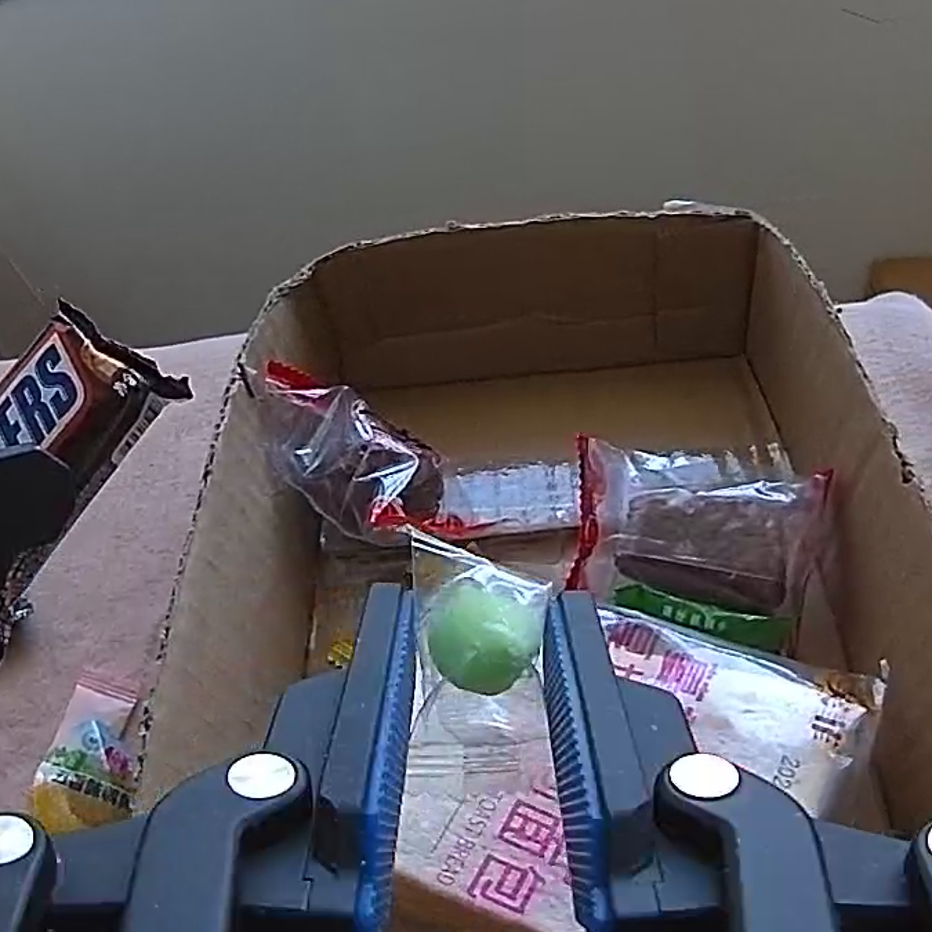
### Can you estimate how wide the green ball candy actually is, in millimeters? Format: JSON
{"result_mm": 15}

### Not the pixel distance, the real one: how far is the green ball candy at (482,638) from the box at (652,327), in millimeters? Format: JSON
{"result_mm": 214}

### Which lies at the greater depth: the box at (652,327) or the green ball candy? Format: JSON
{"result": "box"}

